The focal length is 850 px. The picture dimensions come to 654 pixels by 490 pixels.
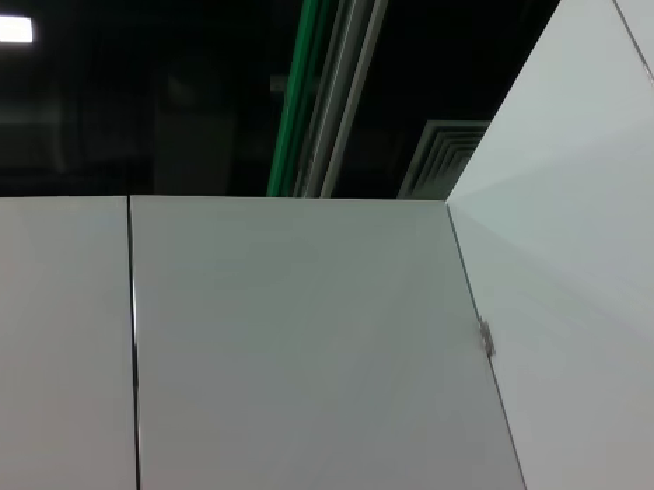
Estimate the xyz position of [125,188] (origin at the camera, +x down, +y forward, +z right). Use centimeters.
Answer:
(-23.8, 358.7, -84.5)

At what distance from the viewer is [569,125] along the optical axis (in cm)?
83.4

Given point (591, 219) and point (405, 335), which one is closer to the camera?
point (591, 219)

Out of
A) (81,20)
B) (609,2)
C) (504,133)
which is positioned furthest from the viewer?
(81,20)

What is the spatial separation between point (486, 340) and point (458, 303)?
0.06m

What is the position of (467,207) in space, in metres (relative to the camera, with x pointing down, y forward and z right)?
(-0.047, 1.068, 0.177)

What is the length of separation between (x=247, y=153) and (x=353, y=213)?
2.42 meters

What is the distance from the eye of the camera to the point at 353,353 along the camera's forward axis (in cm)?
95.0

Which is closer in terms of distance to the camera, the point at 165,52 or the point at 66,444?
the point at 66,444

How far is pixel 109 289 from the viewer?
0.94 metres

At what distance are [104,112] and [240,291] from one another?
248.7 cm

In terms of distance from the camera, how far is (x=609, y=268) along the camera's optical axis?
759mm

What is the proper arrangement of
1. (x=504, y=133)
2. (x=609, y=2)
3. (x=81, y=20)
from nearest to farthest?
(x=609, y=2), (x=504, y=133), (x=81, y=20)

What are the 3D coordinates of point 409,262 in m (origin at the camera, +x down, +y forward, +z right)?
(0.022, 1.045, 0.102)

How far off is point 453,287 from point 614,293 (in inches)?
11.77

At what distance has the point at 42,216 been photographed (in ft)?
3.20

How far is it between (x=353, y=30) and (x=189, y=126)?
966mm

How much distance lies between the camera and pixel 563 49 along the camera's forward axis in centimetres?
85.1

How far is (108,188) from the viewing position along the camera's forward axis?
358.3 centimetres

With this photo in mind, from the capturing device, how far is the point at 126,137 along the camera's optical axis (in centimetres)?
337.1

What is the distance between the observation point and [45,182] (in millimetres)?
3556

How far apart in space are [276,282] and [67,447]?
0.29 metres

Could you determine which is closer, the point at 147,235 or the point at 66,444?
the point at 66,444
